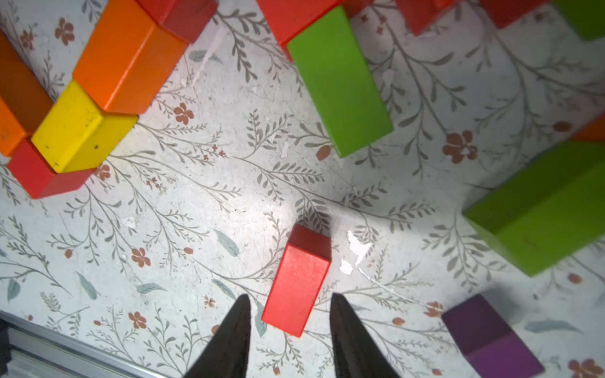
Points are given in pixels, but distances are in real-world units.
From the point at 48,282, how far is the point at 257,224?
22.9cm

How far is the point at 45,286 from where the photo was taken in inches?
8.13

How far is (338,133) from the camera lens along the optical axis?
11.1 centimetres

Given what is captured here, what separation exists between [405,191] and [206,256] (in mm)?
155

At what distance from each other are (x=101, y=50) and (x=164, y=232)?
12.1cm

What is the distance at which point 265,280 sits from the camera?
0.561ft

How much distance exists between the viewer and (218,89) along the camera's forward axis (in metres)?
0.143

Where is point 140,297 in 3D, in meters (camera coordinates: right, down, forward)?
(-0.147, 0.091, 0.192)

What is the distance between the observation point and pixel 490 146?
131 mm

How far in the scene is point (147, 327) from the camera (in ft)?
0.655

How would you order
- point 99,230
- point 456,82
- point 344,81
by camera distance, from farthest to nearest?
point 99,230 → point 456,82 → point 344,81

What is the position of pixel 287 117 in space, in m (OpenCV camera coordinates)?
(-0.010, -0.044, 0.141)

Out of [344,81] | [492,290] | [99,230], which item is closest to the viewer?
[344,81]

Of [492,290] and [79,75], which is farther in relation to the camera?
[492,290]

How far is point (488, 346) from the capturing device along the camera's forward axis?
12.7 centimetres

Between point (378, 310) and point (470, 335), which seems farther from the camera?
point (378, 310)

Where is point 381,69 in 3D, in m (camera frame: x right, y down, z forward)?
(0.046, -0.066, 0.128)

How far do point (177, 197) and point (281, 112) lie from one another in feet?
0.332

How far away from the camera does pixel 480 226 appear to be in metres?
0.124

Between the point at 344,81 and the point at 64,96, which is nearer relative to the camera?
the point at 344,81

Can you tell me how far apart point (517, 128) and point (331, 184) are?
4.22 inches

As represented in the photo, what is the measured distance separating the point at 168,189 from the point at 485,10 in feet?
0.730

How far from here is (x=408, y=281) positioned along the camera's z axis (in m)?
0.156
